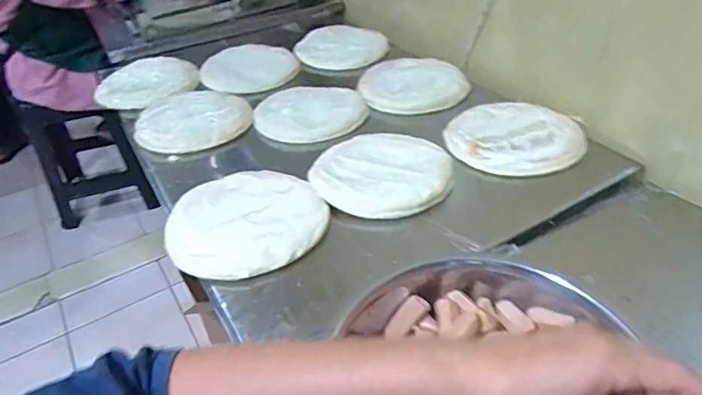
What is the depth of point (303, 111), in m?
0.86
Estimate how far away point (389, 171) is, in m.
0.69
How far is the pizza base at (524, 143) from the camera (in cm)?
75.8
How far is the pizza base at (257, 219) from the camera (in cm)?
62.8
